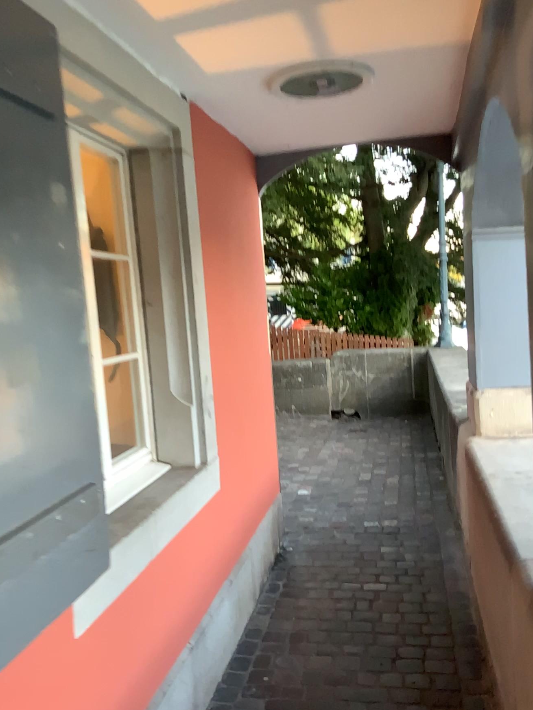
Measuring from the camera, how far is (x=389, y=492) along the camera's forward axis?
442 cm

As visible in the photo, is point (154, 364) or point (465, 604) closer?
point (154, 364)

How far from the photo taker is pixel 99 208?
8.24 feet

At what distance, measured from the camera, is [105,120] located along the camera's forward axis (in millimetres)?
2058

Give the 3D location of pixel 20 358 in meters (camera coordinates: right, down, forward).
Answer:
(-0.47, 0.01, 1.23)

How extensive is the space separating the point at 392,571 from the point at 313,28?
241 centimetres

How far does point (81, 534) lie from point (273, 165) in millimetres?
2712

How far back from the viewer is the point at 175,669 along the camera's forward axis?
2.04 metres

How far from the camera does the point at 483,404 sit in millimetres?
3164

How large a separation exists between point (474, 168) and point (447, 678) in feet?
6.70

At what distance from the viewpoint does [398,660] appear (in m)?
2.42

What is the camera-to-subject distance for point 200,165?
2707 millimetres

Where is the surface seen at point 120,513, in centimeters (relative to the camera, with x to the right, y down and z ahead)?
(-41, 45, 182)

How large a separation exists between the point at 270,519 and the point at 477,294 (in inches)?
65.9

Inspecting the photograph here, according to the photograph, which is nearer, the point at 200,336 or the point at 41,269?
the point at 41,269

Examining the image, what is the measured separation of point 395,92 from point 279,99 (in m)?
0.49

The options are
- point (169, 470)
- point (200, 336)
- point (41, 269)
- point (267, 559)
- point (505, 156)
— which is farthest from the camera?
point (267, 559)

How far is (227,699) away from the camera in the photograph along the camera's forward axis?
2.29m

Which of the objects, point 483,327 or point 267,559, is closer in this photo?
point 483,327

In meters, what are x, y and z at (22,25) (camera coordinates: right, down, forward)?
(-0.49, -0.67, 1.32)

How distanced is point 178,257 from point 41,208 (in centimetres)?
110

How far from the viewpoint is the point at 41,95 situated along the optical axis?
1340mm

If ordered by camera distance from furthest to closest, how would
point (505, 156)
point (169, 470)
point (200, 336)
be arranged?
point (505, 156) > point (200, 336) > point (169, 470)
